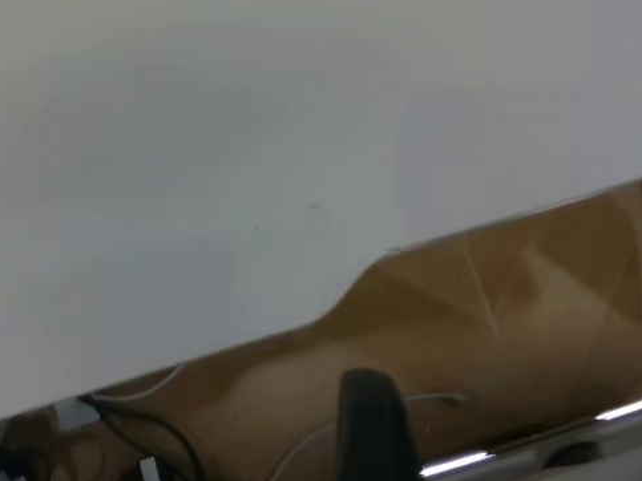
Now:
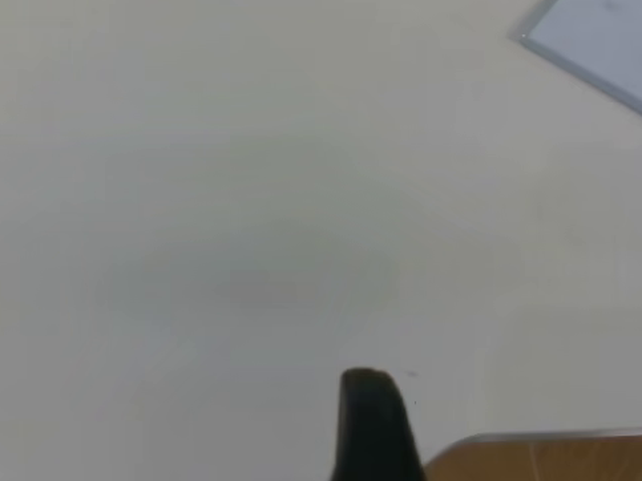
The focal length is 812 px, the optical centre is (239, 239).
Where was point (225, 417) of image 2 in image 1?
[136, 298]
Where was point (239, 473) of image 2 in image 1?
[164, 350]
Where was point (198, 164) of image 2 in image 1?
[36, 23]
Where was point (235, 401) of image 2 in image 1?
[143, 279]
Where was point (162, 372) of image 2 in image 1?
[59, 268]
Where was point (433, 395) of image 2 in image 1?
[342, 222]
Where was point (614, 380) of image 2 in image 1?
[516, 162]
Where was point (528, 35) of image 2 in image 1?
out of view
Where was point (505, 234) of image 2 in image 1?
[386, 30]
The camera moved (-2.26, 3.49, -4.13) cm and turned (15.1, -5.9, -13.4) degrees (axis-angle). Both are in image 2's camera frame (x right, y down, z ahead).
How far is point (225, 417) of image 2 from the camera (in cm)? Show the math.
In image 1: (136, 298)
Lens distortion: small
Without the rotation = (136, 298) rotated by (-15.1, 5.9, 13.4) degrees = (180, 502)
Parallax in y = 502 − 417 = 85 px
Pixels from centre = 502 − 239 = 263 px
Depth = (focal length × move down − pixels from centre × move ahead) ÷ parallax = (812 × 3.49 − 263 × (-4.13)) ÷ 85 = (2833.88 − (-1086.19)) ÷ 85 = 3920.07 ÷ 85 = 46.1 cm
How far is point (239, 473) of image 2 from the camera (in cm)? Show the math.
In image 1: (164, 350)
Lens distortion: small
Without the rotation = (164, 350) rotated by (-15.1, 5.9, 13.4) degrees = (194, 566)
Parallax in y = 566 − 473 = 93 px
Pixels from centre = 566 − 239 = 327 px
Depth = (focal length × move down − pixels from centre × move ahead) ÷ parallax = (812 × 3.49 − 327 × (-4.13)) ÷ 93 = (2833.88 − (-1350.51)) ÷ 93 = 4184.39 ÷ 93 = 45.0 cm
